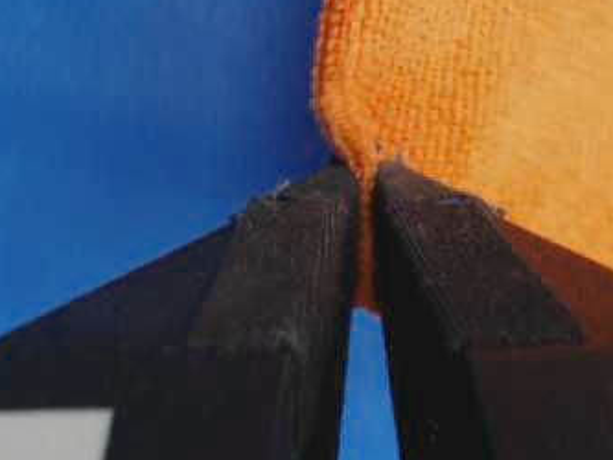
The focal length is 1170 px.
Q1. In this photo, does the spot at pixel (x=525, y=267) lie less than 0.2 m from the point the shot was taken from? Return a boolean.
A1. True

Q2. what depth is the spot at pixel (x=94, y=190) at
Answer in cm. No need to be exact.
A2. About 20 cm.

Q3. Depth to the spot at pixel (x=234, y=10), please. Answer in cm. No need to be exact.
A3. About 20 cm.

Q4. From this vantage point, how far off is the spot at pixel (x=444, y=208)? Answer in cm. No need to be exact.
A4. About 12 cm.

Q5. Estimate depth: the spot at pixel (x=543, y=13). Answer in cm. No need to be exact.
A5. About 19 cm.

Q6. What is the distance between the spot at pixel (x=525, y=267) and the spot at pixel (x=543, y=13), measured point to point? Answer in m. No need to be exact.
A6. About 0.10 m.

